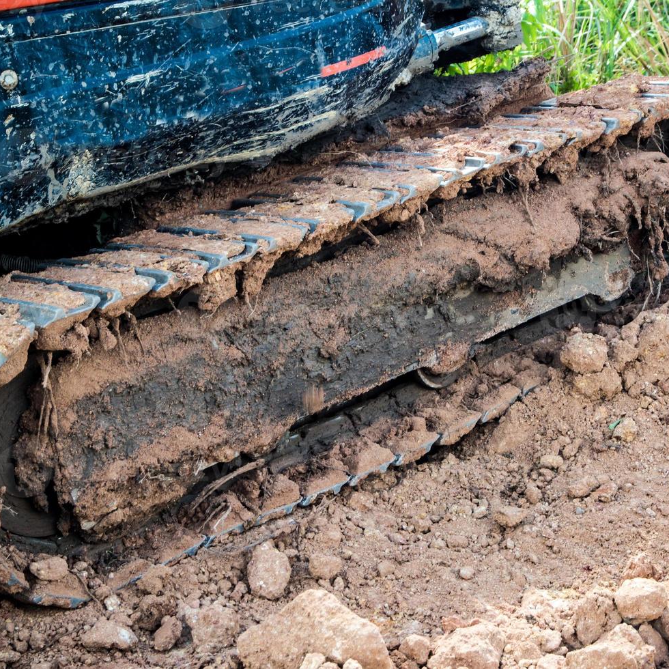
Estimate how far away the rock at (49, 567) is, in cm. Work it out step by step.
Endpoints: (31, 573), (67, 563)
Real span ≈ 11.6 cm
Apparent span = sqrt((67 - 31)^2 + (573 - 563)^2) = 37 px
Focal length ≈ 1000 px
Distance from the camera = focal length * real span / apparent span = 1000 * 11.6 / 37 = 313.5 cm
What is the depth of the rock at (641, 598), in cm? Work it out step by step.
Endpoints: (613, 599), (668, 599)
Real span ≈ 14.9 cm
Apparent span = 668 - 613 = 55 px
Distance from the camera = focal length * real span / apparent span = 1000 * 14.9 / 55 = 270.9 cm
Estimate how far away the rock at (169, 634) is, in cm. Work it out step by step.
Endpoints: (176, 617), (157, 651)
Real span ≈ 11.4 cm
Apparent span = sqrt((176 - 157)^2 + (651 - 617)^2) = 39 px
Distance from the camera = focal length * real span / apparent span = 1000 * 11.4 / 39 = 292.3 cm
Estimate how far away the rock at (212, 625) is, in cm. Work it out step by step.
Endpoints: (185, 621), (239, 621)
Real span ≈ 15.9 cm
Apparent span = 239 - 185 = 54 px
Distance from the camera = focal length * real span / apparent span = 1000 * 15.9 / 54 = 294.4 cm
